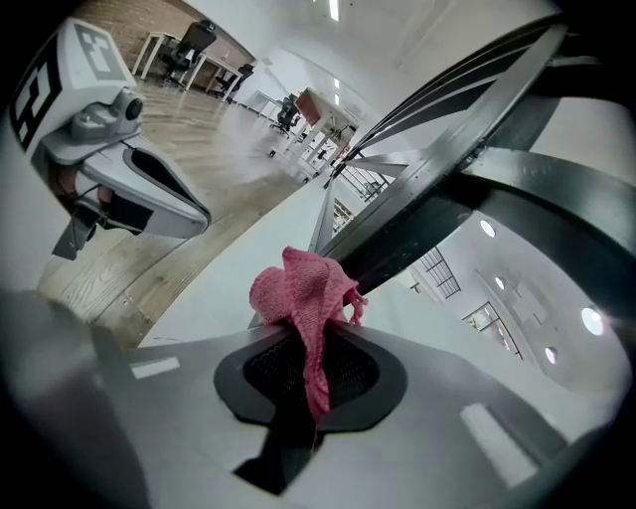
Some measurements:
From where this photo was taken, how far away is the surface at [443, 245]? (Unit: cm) 415.5 cm
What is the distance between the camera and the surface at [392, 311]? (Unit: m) 1.439 m
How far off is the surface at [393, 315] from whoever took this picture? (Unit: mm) 1395 mm
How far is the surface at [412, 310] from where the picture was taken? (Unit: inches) 49.2 in
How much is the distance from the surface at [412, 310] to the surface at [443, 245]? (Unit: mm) 4507 mm
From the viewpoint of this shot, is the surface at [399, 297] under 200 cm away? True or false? true
